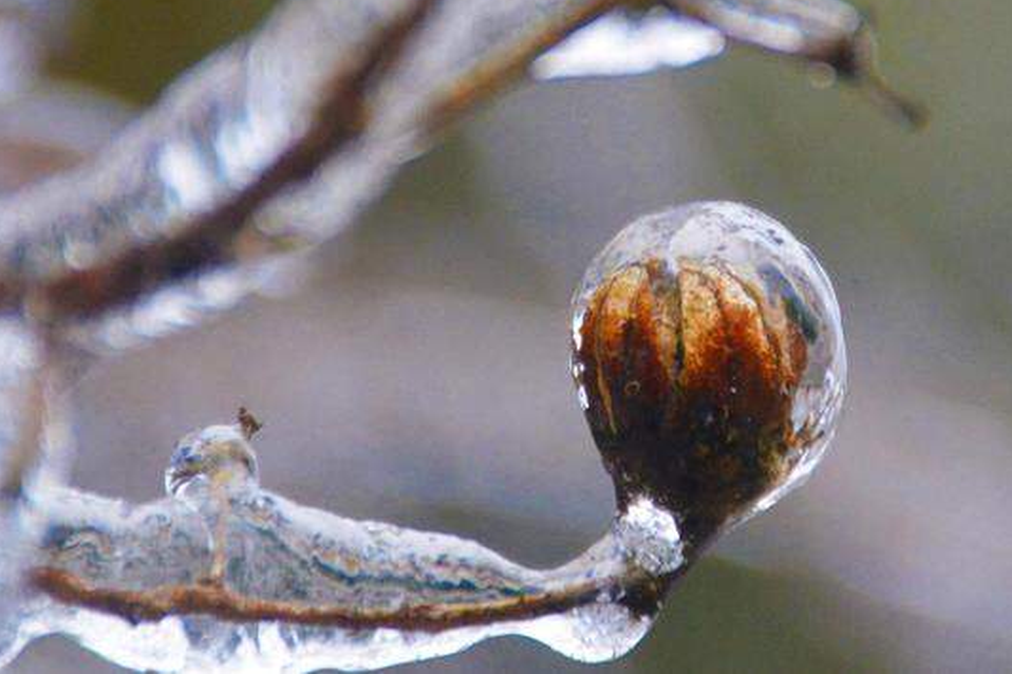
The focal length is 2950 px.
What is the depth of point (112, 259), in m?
0.110
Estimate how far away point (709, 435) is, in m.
0.106
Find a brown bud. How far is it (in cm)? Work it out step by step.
Location: (707, 363)
Edge pixels: (703, 205), (709, 536)
Apparent size = √((709 - 703)² + (536 - 205)²) = 331 px
Real size ≈ 1.2 cm
Depth = focal length · real size / apparent size = 2950 · 1.2 / 331 = 10.7 cm
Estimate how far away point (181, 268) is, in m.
0.113
